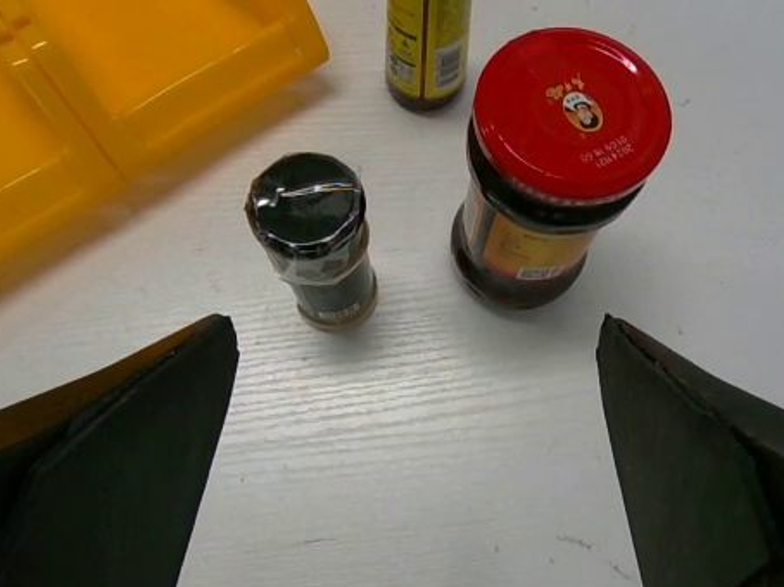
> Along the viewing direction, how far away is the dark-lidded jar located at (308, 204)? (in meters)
0.236 meters
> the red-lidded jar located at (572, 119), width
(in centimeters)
6.0 centimeters
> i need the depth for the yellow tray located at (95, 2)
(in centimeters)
38.4 centimeters
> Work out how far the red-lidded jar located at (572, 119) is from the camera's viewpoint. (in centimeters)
22.0 centimeters
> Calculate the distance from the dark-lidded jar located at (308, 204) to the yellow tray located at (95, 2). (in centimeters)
24.8 centimeters
